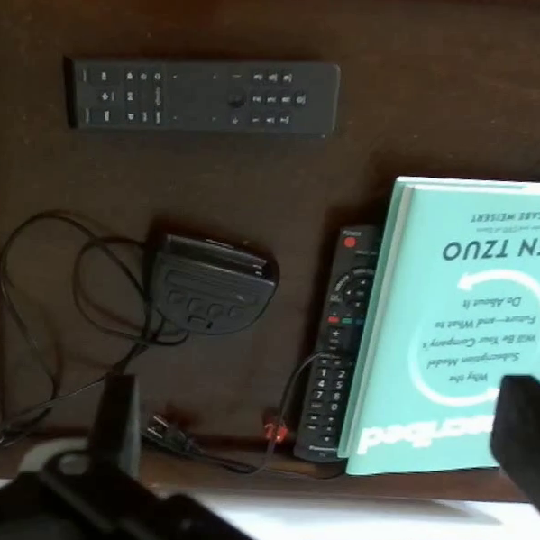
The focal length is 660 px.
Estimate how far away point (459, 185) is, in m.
0.451
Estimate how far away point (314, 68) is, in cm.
42.4
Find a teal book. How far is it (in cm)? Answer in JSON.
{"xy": [489, 249], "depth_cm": 46.4}
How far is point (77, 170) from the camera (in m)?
0.474
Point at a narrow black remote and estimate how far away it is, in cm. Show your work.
Position in the image: (141, 93)
Opposite edges: (70, 91), (336, 99)
Size in the image = √((336 - 70)² + (99 - 91)²) = 266 px
True size ≈ 17.4 cm
Depth = focal length · true size / size in the image = 660 · 17.4 / 266 = 43.2 cm
